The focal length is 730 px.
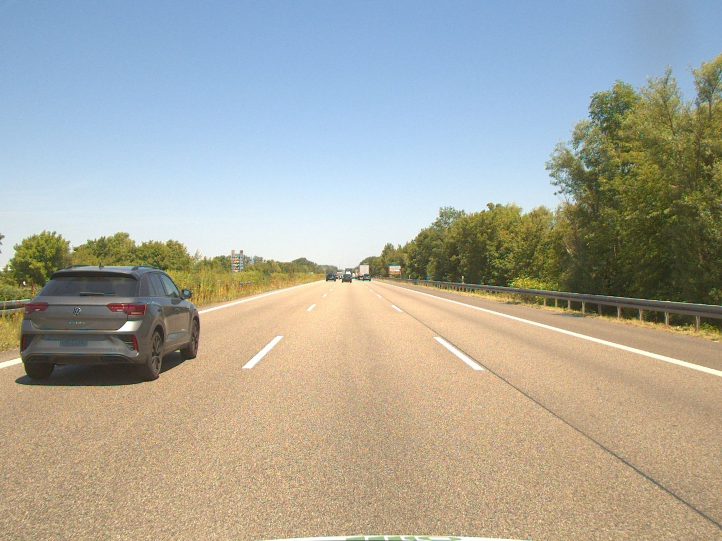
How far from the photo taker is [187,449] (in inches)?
250

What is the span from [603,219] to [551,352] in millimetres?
21501

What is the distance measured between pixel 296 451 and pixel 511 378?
17.3ft

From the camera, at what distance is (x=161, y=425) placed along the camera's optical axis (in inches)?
291

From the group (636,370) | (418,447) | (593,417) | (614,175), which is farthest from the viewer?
(614,175)

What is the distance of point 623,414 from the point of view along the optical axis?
8.21 meters

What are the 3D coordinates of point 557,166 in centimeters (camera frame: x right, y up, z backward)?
(990, 500, -3668)

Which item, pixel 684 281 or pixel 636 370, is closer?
pixel 636 370

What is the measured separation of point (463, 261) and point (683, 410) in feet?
214

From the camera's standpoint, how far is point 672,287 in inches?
1194

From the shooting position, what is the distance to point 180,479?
18.2 ft

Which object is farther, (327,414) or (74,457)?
(327,414)

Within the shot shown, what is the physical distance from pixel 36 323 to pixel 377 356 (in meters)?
7.19

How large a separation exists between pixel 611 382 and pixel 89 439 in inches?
282

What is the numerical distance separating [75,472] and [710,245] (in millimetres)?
23154

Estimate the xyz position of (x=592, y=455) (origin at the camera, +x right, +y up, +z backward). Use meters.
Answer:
(2.00, -1.52, -6.28)

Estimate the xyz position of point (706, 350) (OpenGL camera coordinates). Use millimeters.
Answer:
(7172, -1595, -15098)

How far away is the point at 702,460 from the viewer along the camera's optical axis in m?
6.16

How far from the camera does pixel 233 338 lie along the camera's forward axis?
17.3 m

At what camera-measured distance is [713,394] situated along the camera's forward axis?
956cm

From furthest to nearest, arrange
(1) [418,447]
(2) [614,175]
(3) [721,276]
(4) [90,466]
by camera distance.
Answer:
(2) [614,175] > (3) [721,276] > (1) [418,447] > (4) [90,466]

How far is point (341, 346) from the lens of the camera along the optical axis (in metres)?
15.6
